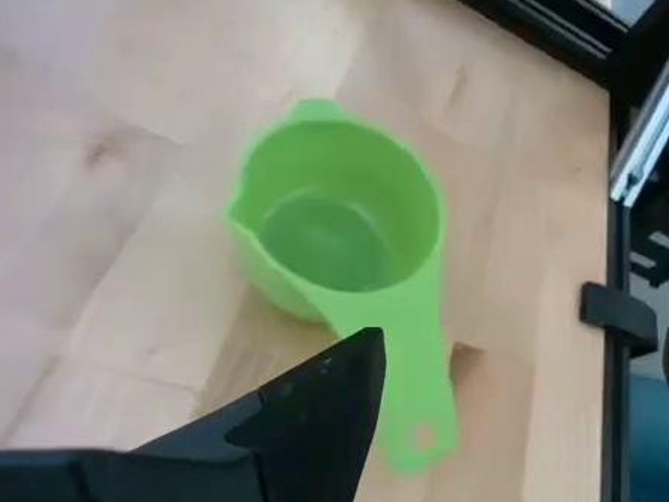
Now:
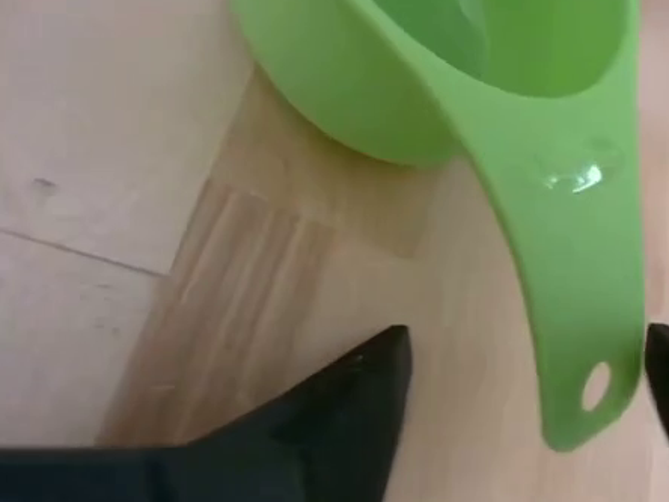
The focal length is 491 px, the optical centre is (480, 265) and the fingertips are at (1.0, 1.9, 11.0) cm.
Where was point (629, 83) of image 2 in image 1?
[435, 273]
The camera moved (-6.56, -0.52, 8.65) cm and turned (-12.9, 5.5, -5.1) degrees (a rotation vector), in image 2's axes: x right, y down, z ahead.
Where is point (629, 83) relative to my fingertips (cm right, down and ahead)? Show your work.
Same point in image 1: (435, 273)
Lens distortion: small
Corrected for the turn = (435, 273) rotated by (12.9, -5.5, 5.1) degrees = (390, 154)
Parallax in x = 390 − 629 = -239 px
Pixels from centre = 390 − 480 = -90 px
Depth = (focal length × move right − pixels from centre × move ahead) ÷ parallax = (491 × (-6.56) − (-90) × 8.65) ÷ (-239) = (-3220.96 − (-778.5)) ÷ (-239) = -2442.46 ÷ (-239) = 10.2 cm
Right of the camera = (x − centre x) × depth ÷ focal length = (629 − 480) × 10.2 ÷ 491 = 3.1 cm
Down from the camera = (y − centre y) × depth ÷ focal length = (83 − 265) × 10.2 ÷ 491 = -3.8 cm
From the fingertips = (right, down, depth) − fingertips = (3.1, -3.8, 10.2) − (1.0, 1.9, 11.0) = (2.1, -5.7, -0.8) cm
Would the fingertips close on that exact spot? no
